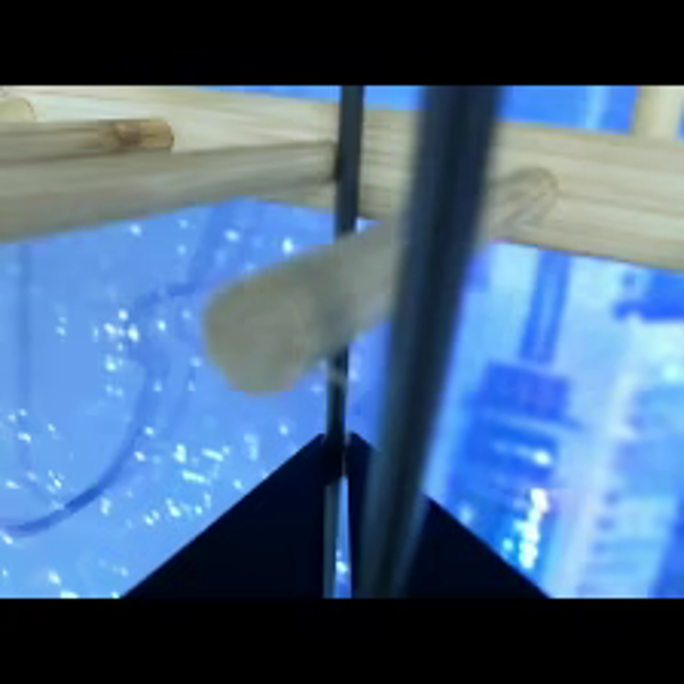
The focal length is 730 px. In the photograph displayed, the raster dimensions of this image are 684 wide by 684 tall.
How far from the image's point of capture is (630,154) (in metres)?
0.127

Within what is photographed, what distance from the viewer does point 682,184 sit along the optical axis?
0.409 ft

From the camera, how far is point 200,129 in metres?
0.158

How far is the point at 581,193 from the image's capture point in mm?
133

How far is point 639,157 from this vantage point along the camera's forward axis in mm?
127
